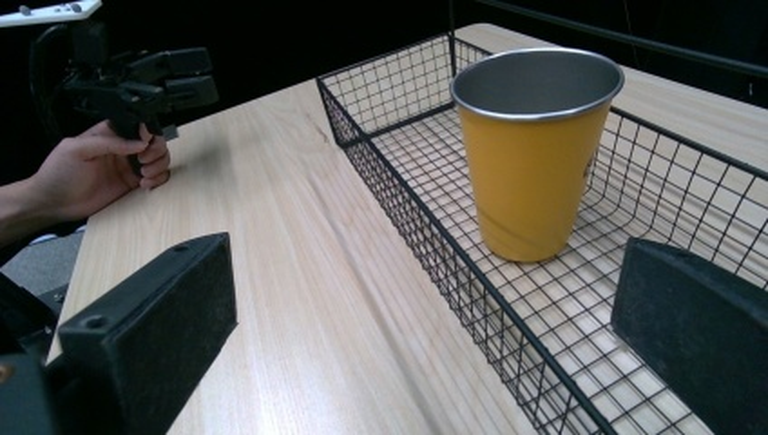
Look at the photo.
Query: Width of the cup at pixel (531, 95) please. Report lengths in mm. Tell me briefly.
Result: The estimated width of the cup at pixel (531, 95) is 71 mm.
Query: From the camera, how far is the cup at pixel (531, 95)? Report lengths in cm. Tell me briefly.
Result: The depth of the cup at pixel (531, 95) is 25.2 cm.
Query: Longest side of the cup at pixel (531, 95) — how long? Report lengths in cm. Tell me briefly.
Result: Physically, the cup at pixel (531, 95) is about 12.2 cm in length.
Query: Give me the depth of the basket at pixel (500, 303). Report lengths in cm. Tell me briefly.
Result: The basket at pixel (500, 303) lies at roughly 15.1 cm from the camera.
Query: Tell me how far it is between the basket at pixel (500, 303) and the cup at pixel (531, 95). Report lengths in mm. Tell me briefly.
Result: distance from the basket at pixel (500, 303) to the cup at pixel (531, 95) is roughly 159 mm
